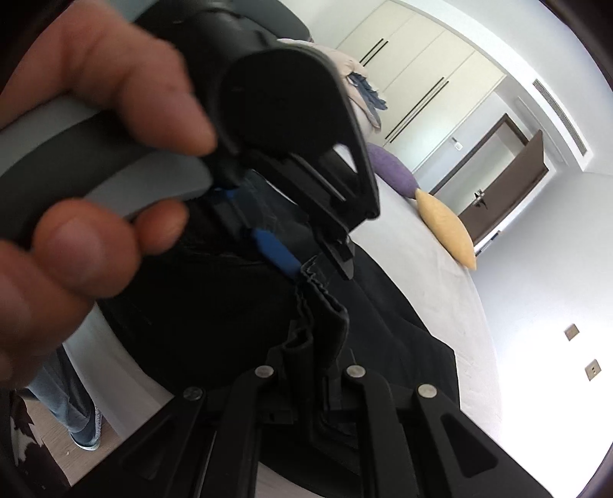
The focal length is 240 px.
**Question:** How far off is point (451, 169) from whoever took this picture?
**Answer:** Looks like 244 centimetres.

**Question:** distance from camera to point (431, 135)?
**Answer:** 226 centimetres or so.

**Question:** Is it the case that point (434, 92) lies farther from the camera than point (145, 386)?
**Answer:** yes

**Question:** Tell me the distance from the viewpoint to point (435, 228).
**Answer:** Point (435, 228) sits about 77 centimetres away.

